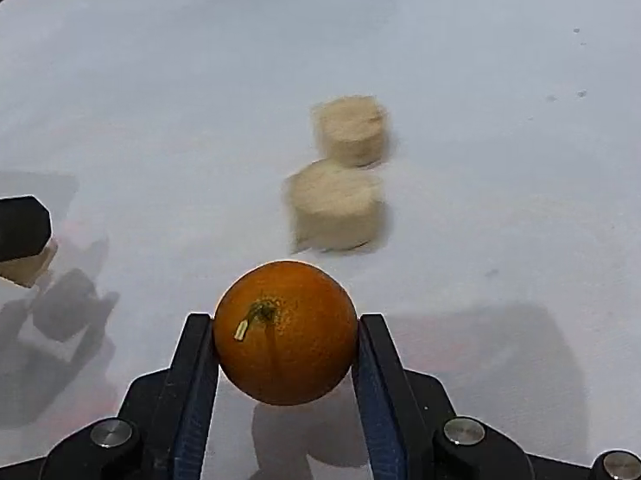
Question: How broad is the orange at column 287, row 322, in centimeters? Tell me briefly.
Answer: The orange at column 287, row 322: about 3.0 cm.

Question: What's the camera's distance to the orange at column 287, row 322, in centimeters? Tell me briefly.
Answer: It's 10.5 cm away.

